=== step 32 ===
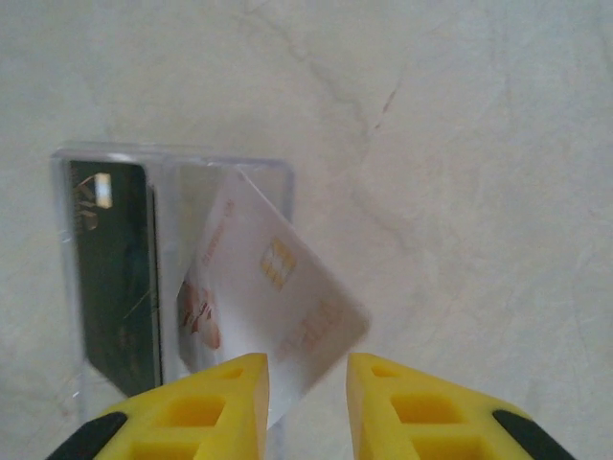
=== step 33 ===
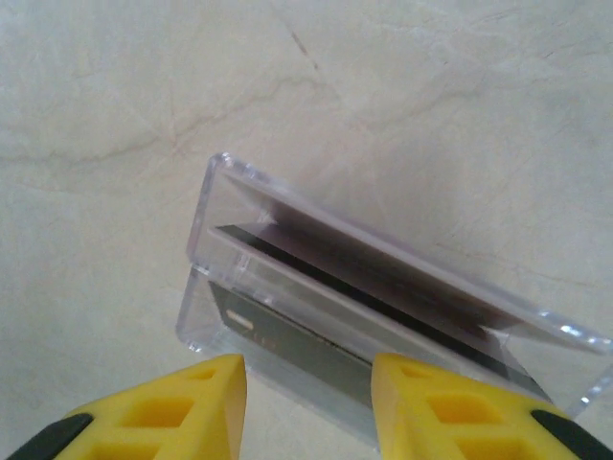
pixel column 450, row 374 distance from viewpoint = 8 centimetres.
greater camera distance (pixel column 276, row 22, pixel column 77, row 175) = Pixel column 77, row 175.
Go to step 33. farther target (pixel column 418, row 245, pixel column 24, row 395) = Pixel column 24, row 395.
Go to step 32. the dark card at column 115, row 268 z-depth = 15 centimetres.
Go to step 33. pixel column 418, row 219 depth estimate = 14 centimetres.
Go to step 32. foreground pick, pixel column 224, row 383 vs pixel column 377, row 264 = Pixel column 224, row 383.
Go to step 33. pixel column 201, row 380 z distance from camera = 8 centimetres.
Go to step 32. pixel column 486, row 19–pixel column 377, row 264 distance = 12 centimetres.
